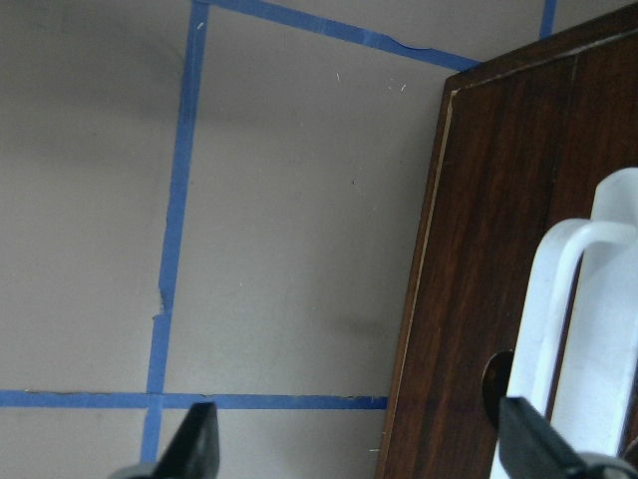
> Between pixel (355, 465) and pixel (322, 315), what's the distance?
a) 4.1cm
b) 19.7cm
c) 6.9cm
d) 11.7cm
d
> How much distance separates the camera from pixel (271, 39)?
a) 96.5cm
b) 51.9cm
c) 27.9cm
c
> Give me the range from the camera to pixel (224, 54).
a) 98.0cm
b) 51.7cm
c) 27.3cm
c
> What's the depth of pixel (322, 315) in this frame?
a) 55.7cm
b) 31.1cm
b
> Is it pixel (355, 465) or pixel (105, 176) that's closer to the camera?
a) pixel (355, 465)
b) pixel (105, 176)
b
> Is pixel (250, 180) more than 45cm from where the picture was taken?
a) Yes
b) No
b
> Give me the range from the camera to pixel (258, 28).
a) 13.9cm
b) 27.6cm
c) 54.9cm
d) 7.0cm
b
